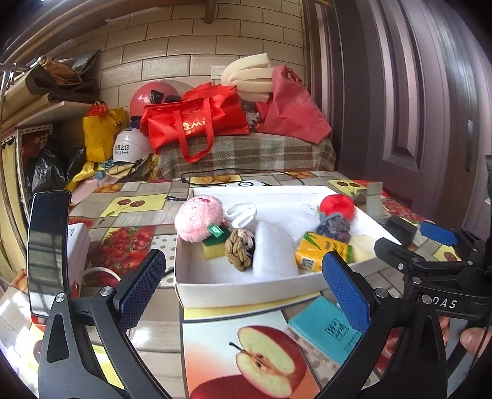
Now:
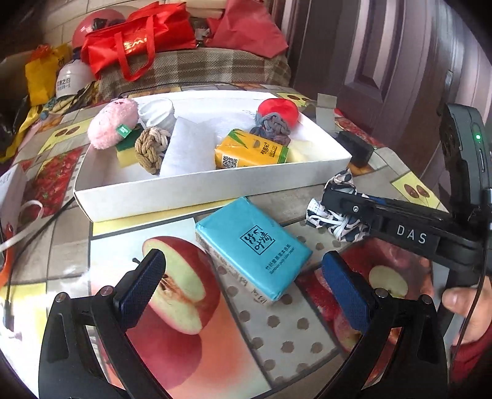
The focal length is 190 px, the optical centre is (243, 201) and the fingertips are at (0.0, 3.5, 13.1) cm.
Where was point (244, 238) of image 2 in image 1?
[328, 330]
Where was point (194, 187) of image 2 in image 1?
[285, 287]
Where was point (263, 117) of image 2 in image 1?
[327, 216]
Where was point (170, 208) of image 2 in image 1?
[260, 302]
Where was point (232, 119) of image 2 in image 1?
[300, 218]
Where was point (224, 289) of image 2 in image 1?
[310, 364]
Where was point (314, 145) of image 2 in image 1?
[370, 238]
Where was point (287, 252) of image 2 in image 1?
[357, 335]
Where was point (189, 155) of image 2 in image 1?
[277, 259]
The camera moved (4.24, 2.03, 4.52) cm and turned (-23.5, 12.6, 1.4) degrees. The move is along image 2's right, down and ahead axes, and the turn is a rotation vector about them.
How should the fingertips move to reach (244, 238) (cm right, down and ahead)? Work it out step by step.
In image 1: (328, 330)
Lens distortion: too large to triangulate
Depth by eye ≈ 12.3 cm
Right of the camera = (x - centre x) · depth / focal length = (244 - 243) · 12.3 / 190 = 0.1 cm
Down from the camera = (y - centre y) · depth / focal length = (238 - 201) · 12.3 / 190 = 2.4 cm
From the fingertips = (right, down, depth) - fingertips = (0.1, 2.4, 12.3) - (0.0, 3.5, 13.1) = (0.1, -1.1, -0.8) cm
Between the fingers? maybe
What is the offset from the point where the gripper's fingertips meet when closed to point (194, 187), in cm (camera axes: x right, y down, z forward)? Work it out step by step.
In image 1: (285, 287)
Lens distortion: too large to triangulate
Depth by eye ≈ 15.3 cm
Right of the camera ≈ -4.1 cm
Down from the camera ≈ -1.2 cm
From the fingertips = (right, down, depth) - fingertips = (-4.1, -1.2, 15.3) - (0.0, 3.5, 13.1) = (-4.1, -4.7, 2.2) cm
Between the fingers? no
